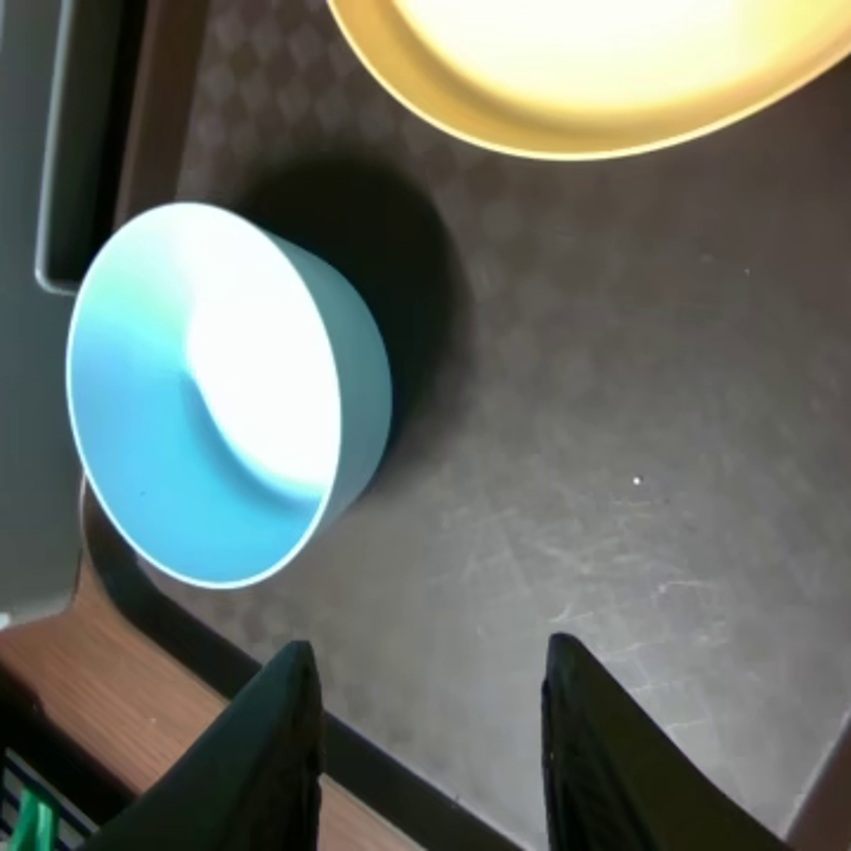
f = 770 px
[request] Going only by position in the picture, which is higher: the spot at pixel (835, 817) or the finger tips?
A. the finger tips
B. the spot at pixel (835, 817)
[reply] A
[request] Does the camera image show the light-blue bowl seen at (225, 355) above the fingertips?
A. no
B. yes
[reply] B
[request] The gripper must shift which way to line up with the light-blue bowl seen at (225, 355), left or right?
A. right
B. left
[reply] B
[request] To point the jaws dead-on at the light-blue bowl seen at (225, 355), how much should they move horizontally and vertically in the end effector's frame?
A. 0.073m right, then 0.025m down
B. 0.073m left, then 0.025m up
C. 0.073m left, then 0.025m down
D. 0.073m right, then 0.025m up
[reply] C
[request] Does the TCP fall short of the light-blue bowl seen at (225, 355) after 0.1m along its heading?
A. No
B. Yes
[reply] B
